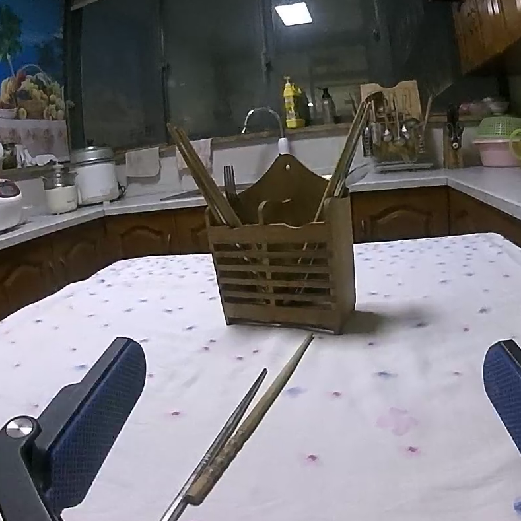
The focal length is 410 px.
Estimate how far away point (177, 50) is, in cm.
218.1
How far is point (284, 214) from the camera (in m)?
0.443
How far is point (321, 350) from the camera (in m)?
0.371
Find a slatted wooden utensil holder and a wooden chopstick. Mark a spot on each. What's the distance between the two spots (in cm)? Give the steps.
Slatted wooden utensil holder: pixel (286, 269), depth ≈ 41.1 cm
Wooden chopstick: pixel (195, 496), depth ≈ 18.9 cm
Difference in the image plane ≈ 11.8 cm
Depth difference = 41.1 − 18.9 = 22.2 cm
Total distance = √(difference in the image plane² + depth difference²) = √(11.8² + 22.2²) = 25.1 cm
